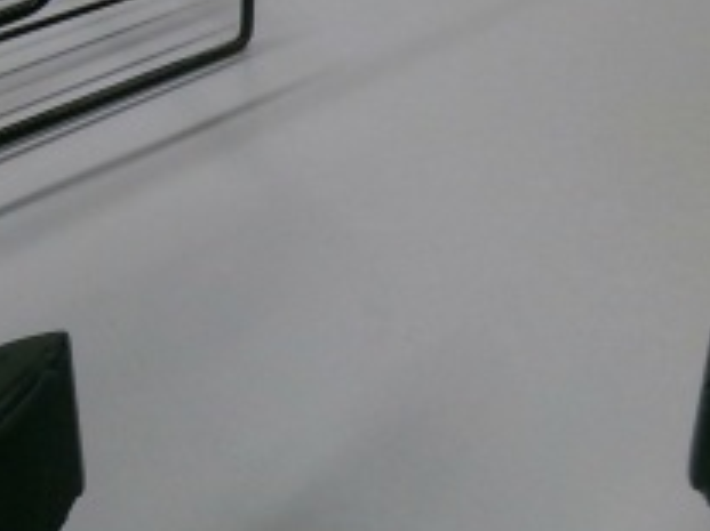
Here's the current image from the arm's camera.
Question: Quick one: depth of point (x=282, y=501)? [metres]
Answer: 0.152 m

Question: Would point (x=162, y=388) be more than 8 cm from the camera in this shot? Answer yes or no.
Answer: yes

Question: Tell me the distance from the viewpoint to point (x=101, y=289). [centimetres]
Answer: 18.4 cm

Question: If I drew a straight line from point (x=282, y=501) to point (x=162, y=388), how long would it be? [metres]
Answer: 0.039 m

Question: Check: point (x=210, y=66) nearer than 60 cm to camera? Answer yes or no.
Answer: yes

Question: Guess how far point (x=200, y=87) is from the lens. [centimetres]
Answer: 24.2 cm

